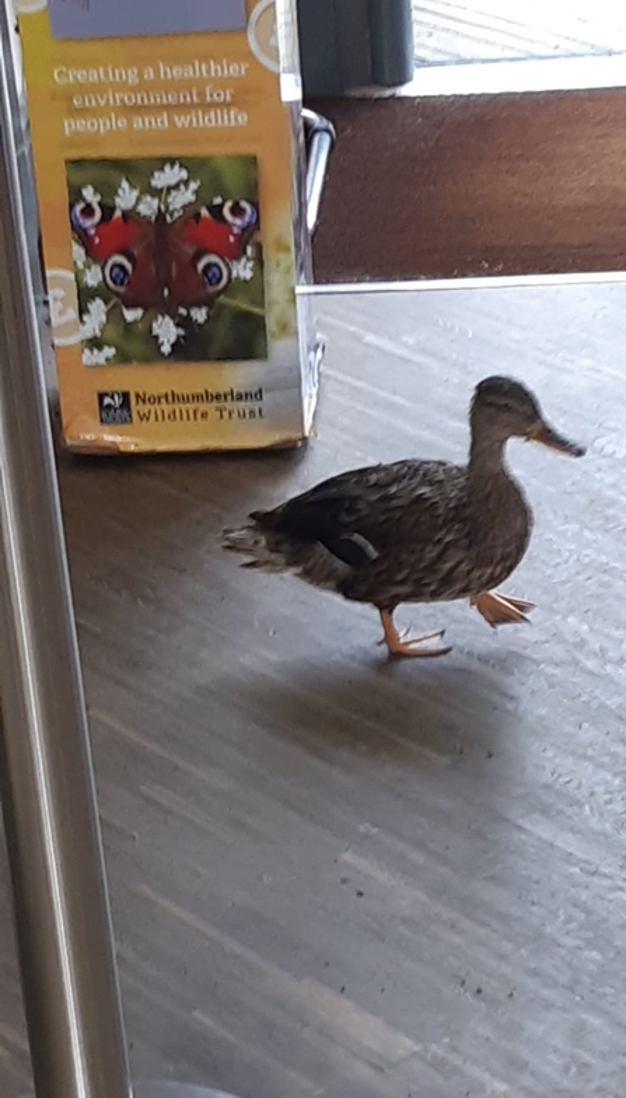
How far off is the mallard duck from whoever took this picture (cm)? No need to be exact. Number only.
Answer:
260
